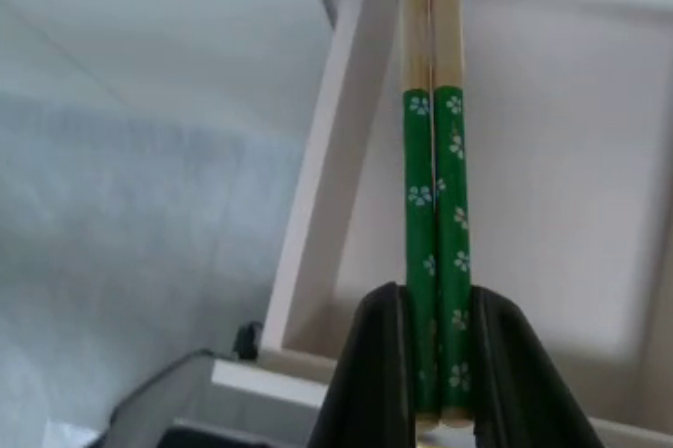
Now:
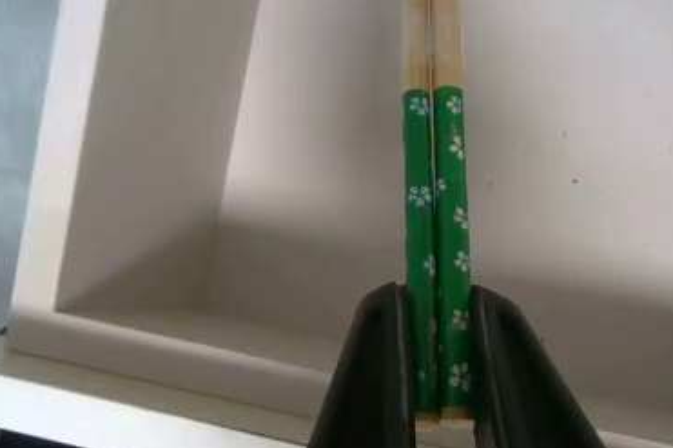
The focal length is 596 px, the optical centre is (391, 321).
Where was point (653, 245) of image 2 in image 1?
[583, 328]
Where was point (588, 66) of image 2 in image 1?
[545, 229]
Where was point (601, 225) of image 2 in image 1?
[553, 316]
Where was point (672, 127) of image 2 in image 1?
[591, 263]
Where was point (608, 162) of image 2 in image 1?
[557, 281]
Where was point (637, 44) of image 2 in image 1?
[571, 218]
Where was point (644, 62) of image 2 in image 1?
[576, 227]
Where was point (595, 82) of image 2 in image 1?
[549, 237]
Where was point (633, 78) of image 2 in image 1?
[570, 236]
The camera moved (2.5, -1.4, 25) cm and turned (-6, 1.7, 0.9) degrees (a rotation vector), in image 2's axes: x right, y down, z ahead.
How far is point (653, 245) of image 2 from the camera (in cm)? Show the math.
Match in image 1: (583, 328)
Lens distortion: small
With the camera's turn undone = (583, 328) rotated by (6, -1.7, -0.9) degrees = (564, 263)
Shift in x = 564 - 653 = -89 px
Pixels from centre = 564 - 391 = 173 px
Depth = (focal length * move right - pixels from centre * move ahead) / shift = (596 * 2.5 - 173 * 25) / (-89) = (1490 - 4325) / (-89) = -2835 / (-89) = 31.9 cm
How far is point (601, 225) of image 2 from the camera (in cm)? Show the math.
Match in image 1: (553, 316)
Lens distortion: small
With the camera's turn undone = (553, 316) rotated by (6, -1.7, -0.9) degrees = (535, 251)
Shift in x = 535 - 601 = -66 px
Pixels from centre = 535 - 391 = 144 px
Depth = (focal length * move right - pixels from centre * move ahead) / shift = (596 * 2.5 - 144 * 25) / (-66) = (1490 - 3600) / (-66) = -2110 / (-66) = 32.0 cm
